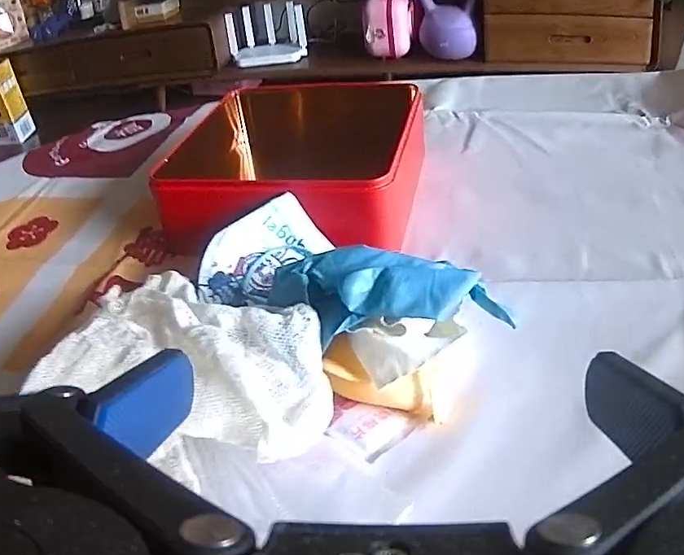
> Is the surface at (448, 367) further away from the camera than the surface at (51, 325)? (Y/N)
N
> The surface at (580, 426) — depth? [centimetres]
around 27.2 cm
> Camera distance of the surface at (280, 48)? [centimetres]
around 183.3 cm
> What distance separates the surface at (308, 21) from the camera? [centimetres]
around 190.5 cm
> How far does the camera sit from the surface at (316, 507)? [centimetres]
around 25.5 cm
